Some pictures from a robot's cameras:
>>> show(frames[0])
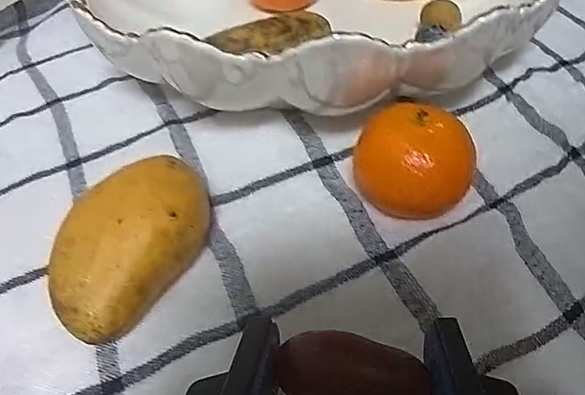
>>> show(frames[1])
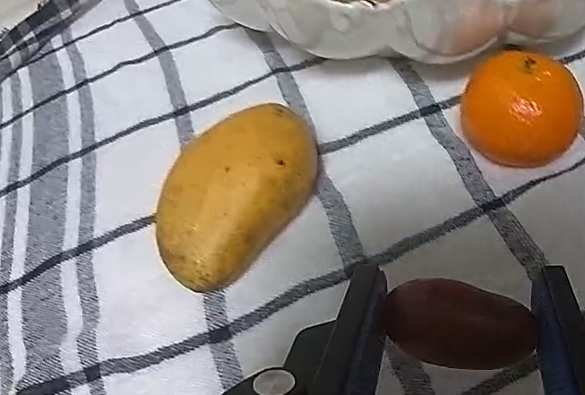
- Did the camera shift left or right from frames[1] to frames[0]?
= right
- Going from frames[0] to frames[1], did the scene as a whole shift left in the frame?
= no
